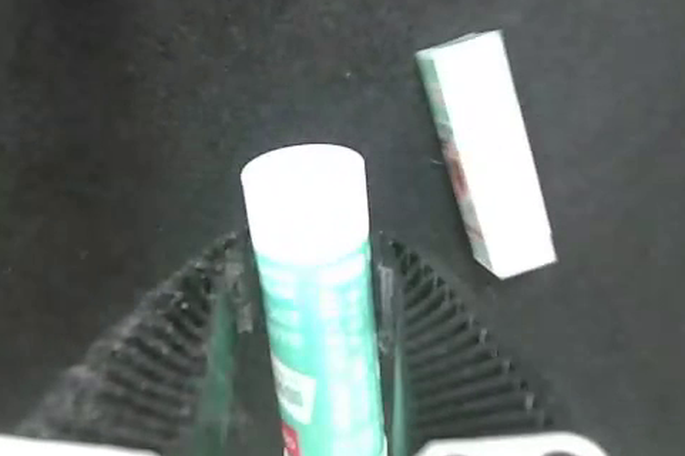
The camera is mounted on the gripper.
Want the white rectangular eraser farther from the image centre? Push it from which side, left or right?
left
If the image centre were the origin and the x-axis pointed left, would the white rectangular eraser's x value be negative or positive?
negative
